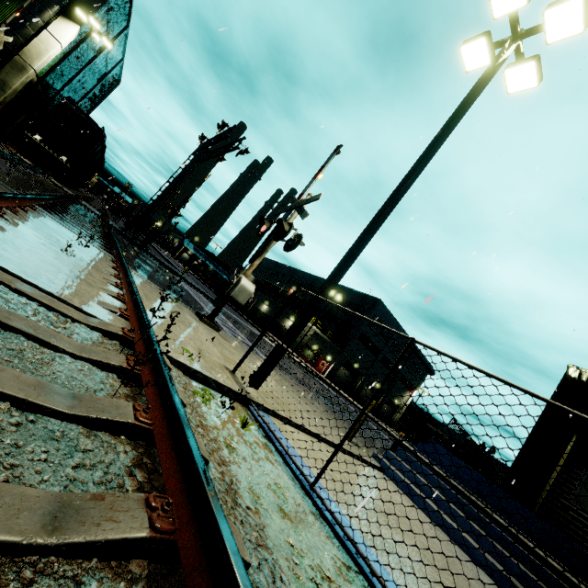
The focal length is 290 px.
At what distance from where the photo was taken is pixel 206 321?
8.40 metres

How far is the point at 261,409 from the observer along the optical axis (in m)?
4.76

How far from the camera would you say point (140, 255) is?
1728 cm

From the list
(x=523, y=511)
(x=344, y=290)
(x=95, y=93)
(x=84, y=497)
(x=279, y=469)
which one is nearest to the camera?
(x=84, y=497)

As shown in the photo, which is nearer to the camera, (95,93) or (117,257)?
(117,257)

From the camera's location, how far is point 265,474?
9.75ft

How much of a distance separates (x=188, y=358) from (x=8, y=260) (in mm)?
2226

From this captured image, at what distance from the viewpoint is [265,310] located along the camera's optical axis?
160 feet

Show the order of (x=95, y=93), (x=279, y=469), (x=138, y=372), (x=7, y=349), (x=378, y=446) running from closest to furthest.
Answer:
(x=7, y=349) < (x=138, y=372) < (x=279, y=469) < (x=378, y=446) < (x=95, y=93)

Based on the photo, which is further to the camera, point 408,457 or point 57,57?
point 57,57

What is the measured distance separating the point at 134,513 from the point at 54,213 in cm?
939

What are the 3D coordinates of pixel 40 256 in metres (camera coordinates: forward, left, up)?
(3.69, 3.18, 0.47)

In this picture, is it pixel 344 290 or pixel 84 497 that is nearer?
pixel 84 497

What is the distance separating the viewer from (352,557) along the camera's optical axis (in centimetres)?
265

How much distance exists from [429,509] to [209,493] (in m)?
7.18

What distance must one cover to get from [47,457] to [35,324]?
1.30 m

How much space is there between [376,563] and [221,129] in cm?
1877

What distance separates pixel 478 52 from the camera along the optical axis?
24.4 feet

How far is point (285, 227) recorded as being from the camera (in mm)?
8391

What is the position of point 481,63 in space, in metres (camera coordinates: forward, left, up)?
(7.58, -4.84, 5.93)

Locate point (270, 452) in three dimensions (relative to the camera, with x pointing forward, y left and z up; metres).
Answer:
(3.60, 0.29, -1.94)

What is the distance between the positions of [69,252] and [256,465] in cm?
459

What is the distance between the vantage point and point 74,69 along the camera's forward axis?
25.4 m
